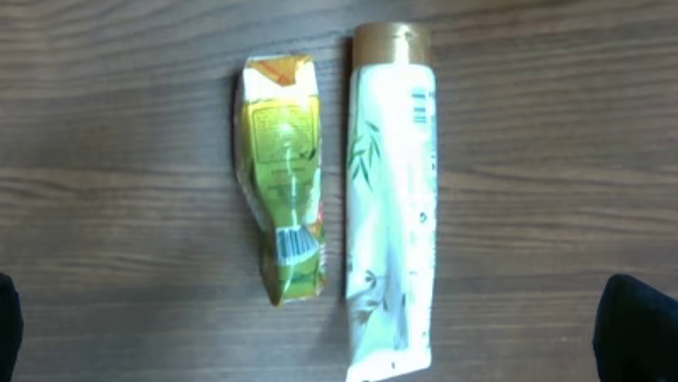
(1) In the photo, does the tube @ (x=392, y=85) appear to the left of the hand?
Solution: No.
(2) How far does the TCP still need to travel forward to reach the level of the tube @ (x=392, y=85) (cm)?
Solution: 21.4 cm from the fingertips.
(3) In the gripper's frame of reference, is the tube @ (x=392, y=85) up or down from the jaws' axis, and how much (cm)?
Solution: It's 5.0 cm down in the gripper's frame.
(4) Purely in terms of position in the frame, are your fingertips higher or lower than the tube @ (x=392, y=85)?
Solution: In the frame, the fingertips appear lower than the tube @ (x=392, y=85).
